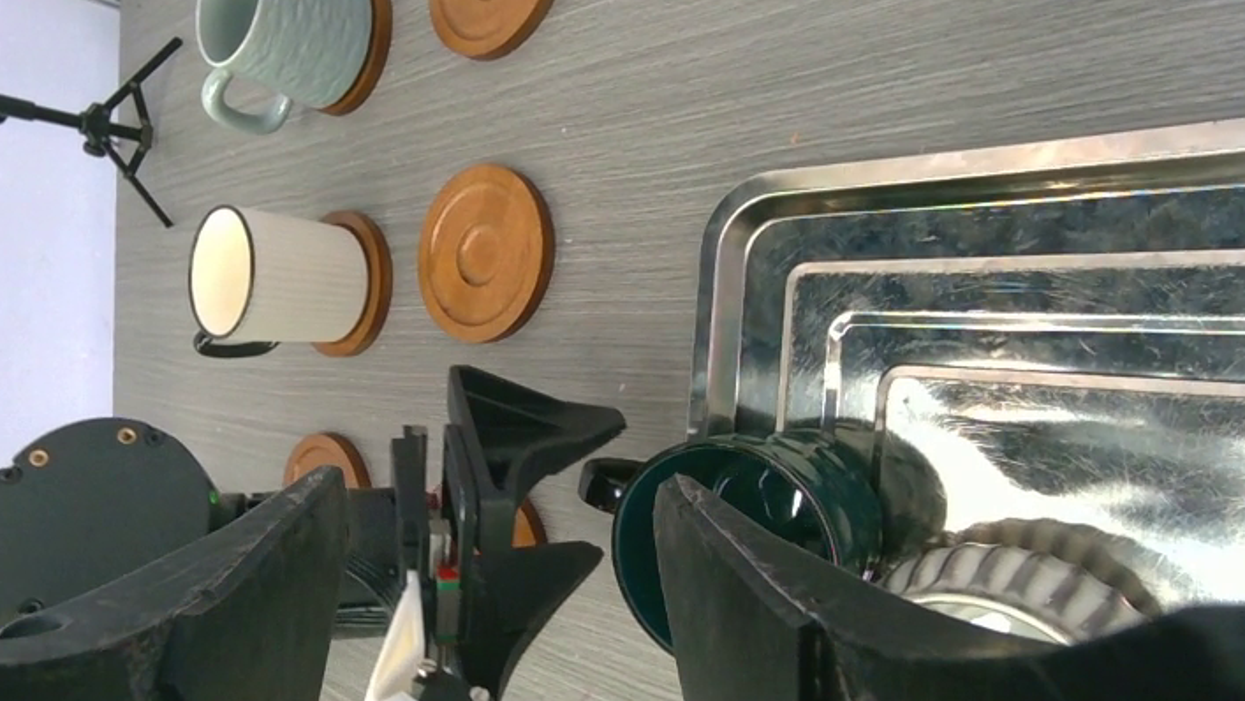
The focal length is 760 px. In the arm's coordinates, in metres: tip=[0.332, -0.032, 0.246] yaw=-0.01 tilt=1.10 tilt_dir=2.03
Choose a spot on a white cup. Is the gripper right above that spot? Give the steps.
White cup: at (279, 270)
Spot straight below the gripper: (865, 454)
Error right in the picture ≈ -0.328 m
Error up in the picture ≈ 0.113 m
Picture right, in the arm's axes = (cos(yaw), sin(yaw)) = (cos(-0.01), sin(-0.01)) = (1.000, -0.010)
Picture up, in the arm's axes = (-sin(yaw), cos(yaw)) = (0.010, 1.000)
Move = error right × picture right + error up × picture up = -0.328 × (1.000, -0.010) + 0.113 × (0.010, 1.000) = (-0.327, 0.116) m
New position = tip + move = (0.332, -0.032) + (-0.327, 0.116) = (0.005, 0.084) m
Distance to move = √((-0.327)² + 0.116²) = 0.347 m
Lined up (within 0.02 m)? 0.347 ≥ 0.02, so no
